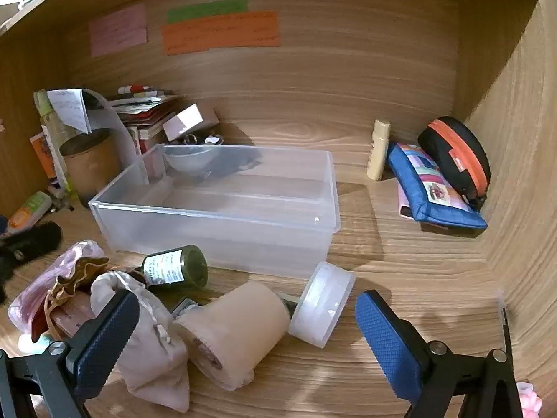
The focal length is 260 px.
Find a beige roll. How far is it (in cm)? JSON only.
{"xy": [238, 332], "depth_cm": 15.4}
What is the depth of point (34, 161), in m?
0.378
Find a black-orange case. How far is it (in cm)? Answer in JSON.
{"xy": [457, 160], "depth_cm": 24.4}
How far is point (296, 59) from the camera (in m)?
0.355
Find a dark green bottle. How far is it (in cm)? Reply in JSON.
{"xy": [177, 267], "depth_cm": 21.2}
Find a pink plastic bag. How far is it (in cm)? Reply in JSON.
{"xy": [41, 281], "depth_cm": 16.8}
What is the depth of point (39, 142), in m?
0.373
